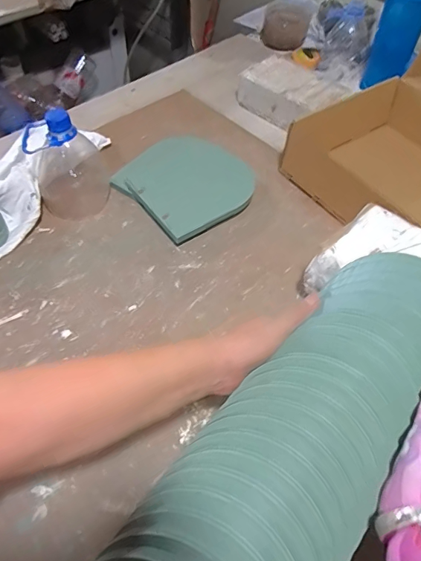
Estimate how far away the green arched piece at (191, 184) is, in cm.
63.8
